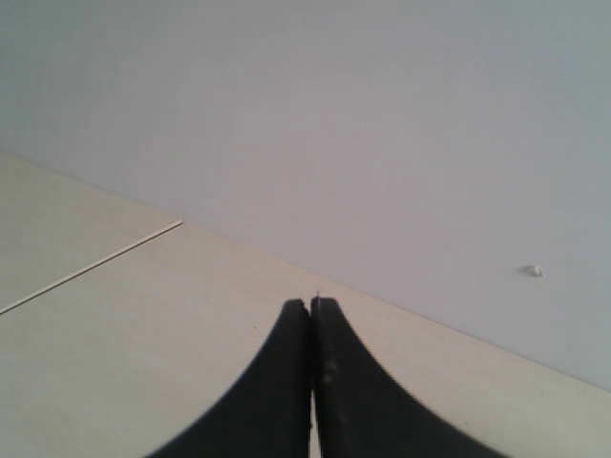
> how far between the surface at [371, 327] and the surface at [412, 208]
Use centimetres.
17.1 cm
> how far between the surface at [254, 403] and the surface at [375, 410]
Use centimetres.
1.8 cm
> how far between the surface at [568, 340] and the surface at [324, 253]
Use centimetres.
35.2 cm
> How far is the surface at [412, 208] from me, looking through this camera (centimetres)?
64.5 cm
> is the surface at [375, 410] nearer to camera compared to the surface at [324, 253]
Answer yes or no.
yes
> In terms of distance from the camera, does the surface at [254, 403] exceed the surface at [568, 340]? Answer yes or no.
no
> Which is the more faraway one, the surface at [537, 426] or the surface at [371, 327]?
the surface at [371, 327]
